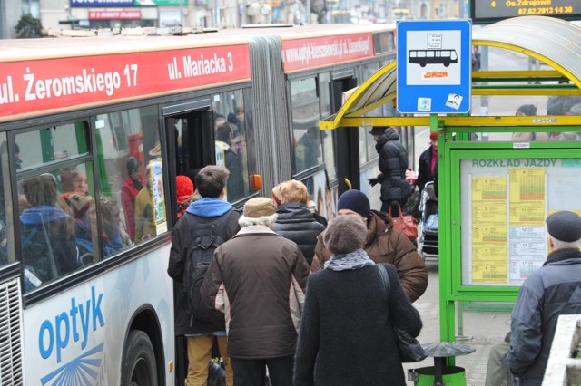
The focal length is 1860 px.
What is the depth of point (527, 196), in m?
10.47
